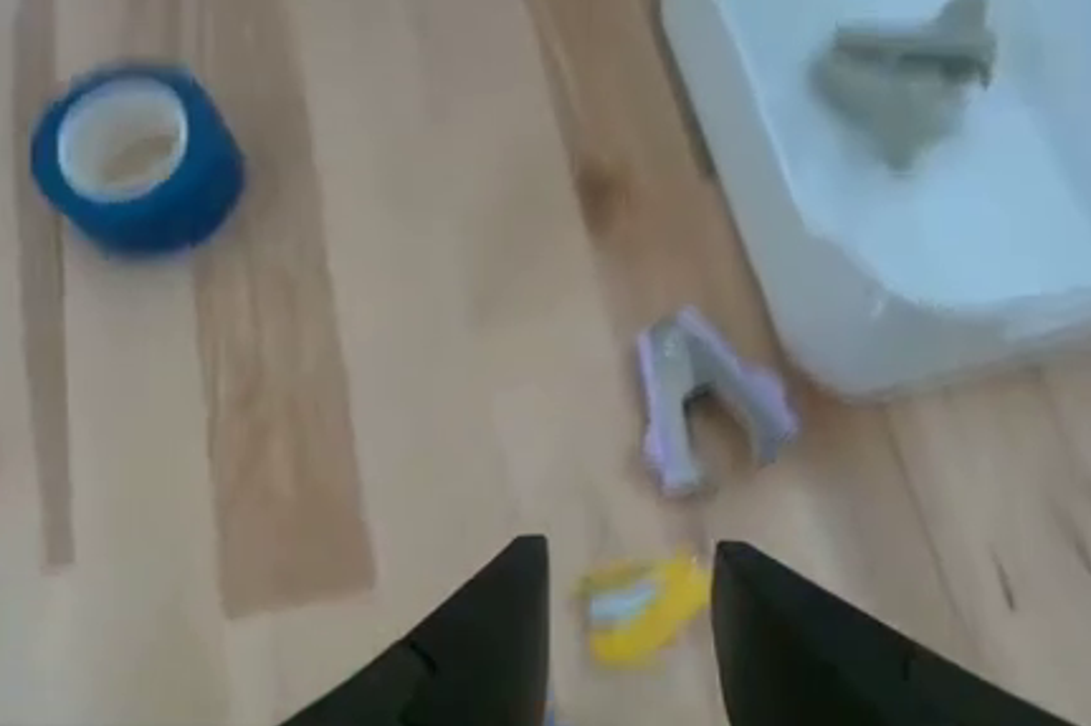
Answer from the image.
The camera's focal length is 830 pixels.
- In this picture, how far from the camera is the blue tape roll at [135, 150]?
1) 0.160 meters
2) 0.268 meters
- 2) 0.268 meters
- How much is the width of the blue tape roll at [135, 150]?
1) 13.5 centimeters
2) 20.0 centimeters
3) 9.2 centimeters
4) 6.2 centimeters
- 4) 6.2 centimeters
